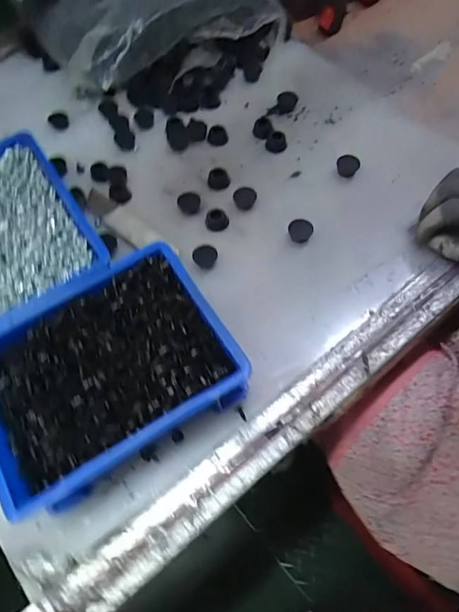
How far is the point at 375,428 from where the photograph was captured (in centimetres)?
42.8

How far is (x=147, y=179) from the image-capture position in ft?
1.506

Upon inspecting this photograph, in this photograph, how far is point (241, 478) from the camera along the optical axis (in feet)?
1.064

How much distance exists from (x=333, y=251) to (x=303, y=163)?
0.121 meters

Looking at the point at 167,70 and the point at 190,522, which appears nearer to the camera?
the point at 190,522

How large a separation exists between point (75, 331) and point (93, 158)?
0.233 meters

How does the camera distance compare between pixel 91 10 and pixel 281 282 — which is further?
pixel 91 10

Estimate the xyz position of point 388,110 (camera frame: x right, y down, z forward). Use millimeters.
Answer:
(190, -233, 505)

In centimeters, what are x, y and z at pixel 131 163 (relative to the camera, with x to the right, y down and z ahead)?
(-10.9, -15.8, 46.8)

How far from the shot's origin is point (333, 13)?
0.553 m

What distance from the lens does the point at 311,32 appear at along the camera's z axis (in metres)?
0.575

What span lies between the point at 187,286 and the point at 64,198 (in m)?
0.145

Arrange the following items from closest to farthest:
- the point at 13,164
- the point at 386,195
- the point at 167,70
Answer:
the point at 13,164
the point at 386,195
the point at 167,70

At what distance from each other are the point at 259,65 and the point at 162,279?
0.360m

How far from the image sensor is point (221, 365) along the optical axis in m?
0.314

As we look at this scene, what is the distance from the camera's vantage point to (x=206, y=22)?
0.504 meters

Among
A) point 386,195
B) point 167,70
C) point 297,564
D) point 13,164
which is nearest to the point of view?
point 13,164

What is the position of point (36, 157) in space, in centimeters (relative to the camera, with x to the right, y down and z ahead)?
(-18.5, -14.2, 40.4)

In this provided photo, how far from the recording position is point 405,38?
0.573m

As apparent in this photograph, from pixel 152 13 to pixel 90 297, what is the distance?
331 millimetres

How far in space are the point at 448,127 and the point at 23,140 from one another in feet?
1.529

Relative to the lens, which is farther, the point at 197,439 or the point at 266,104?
the point at 266,104

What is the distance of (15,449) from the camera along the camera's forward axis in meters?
0.294
